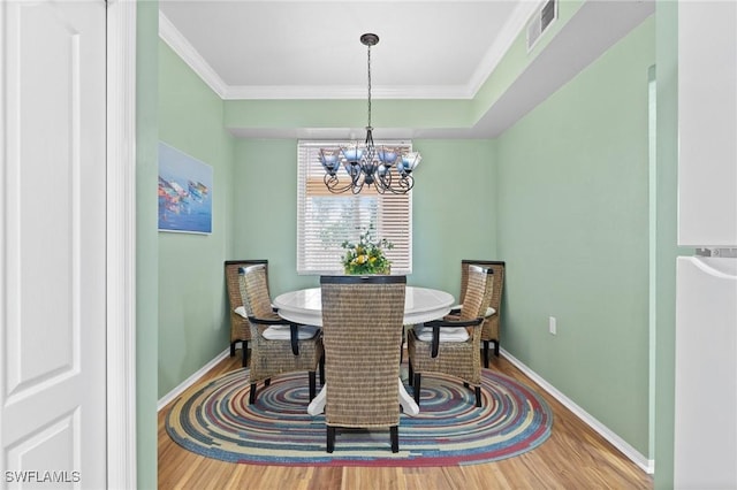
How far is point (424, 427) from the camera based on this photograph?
7.88 feet

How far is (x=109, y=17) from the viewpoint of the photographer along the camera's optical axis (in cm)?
110

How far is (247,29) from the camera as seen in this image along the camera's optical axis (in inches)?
108

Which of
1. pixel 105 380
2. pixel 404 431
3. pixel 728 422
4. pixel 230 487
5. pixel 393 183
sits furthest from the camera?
pixel 393 183

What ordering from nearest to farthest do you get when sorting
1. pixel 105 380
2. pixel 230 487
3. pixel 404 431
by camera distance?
pixel 105 380 → pixel 230 487 → pixel 404 431

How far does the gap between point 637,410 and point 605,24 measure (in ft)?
6.70

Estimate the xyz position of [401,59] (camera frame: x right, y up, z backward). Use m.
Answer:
(0.27, 1.54, -3.21)

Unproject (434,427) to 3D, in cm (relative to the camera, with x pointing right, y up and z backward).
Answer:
(41, -113, -240)

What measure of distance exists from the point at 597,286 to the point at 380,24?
2.26 metres

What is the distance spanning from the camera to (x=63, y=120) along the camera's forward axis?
0.96 m

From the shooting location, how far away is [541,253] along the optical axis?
3.21 metres

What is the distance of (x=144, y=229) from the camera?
1.22 meters

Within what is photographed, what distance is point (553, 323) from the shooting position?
9.80ft

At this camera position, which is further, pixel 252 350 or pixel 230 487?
pixel 252 350

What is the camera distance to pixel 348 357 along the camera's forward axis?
78.3 inches

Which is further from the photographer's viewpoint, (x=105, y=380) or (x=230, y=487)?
(x=230, y=487)

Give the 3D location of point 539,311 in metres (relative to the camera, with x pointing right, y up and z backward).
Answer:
(1.44, -0.56, -3.24)

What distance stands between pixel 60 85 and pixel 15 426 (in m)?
0.80

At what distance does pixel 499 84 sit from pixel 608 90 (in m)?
0.97

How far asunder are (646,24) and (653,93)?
0.35 meters

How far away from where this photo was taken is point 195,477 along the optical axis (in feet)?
6.23

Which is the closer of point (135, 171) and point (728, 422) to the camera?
point (728, 422)

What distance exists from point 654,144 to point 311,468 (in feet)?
7.85
